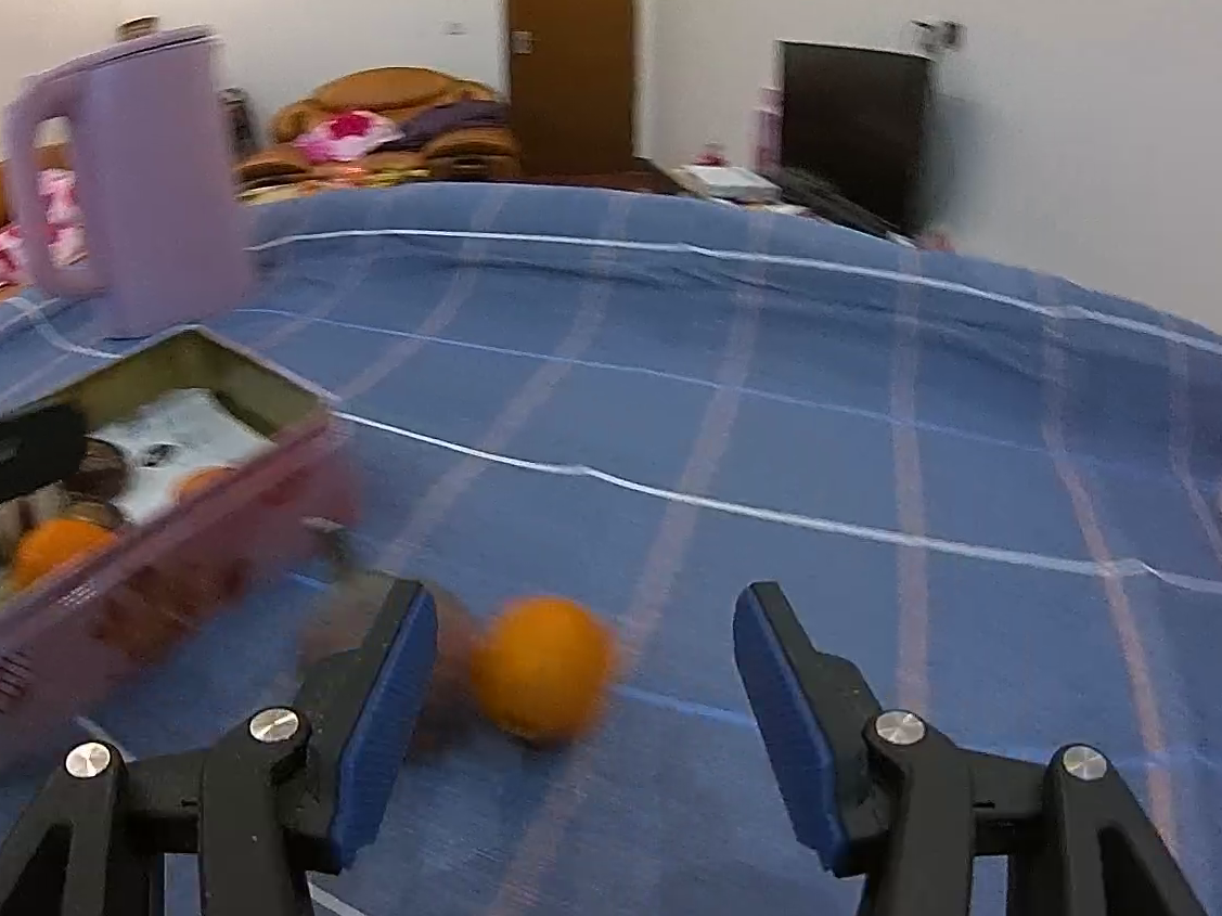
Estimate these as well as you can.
Q: I'd like to know the width of the orange at pixel <547, 657>. I need it in cm.
A: A gripper closing on the orange at pixel <547, 657> needs an opening of about 3.5 cm.
Q: Estimate depth: the tall pink kettle. I need it in cm.
A: Looking through the camera, the tall pink kettle is about 39.3 cm away.
Q: how far is the orange at pixel <547, 657> from the tall pink kettle at pixel <167, 241> in real life
I need it in cm.
A: The 3D distance between the tall pink kettle at pixel <167, 241> and the orange at pixel <547, 657> comes to 41.2 cm.
